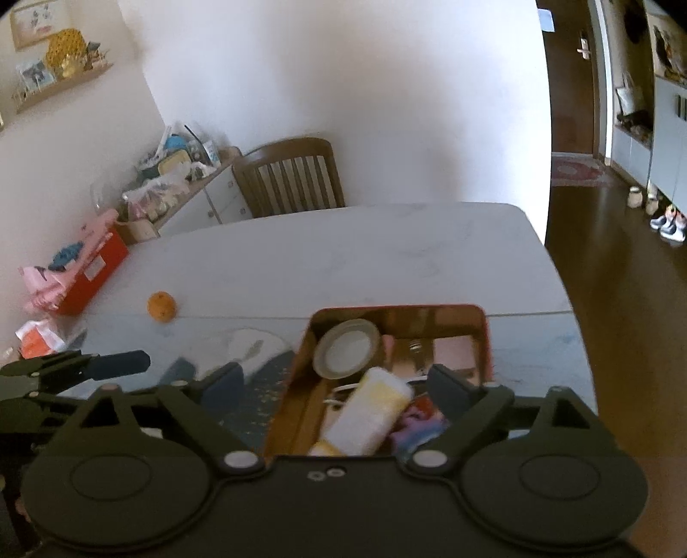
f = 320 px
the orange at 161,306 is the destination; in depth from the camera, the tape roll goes farther
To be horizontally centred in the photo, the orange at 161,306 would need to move right.
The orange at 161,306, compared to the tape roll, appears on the left side in the image.
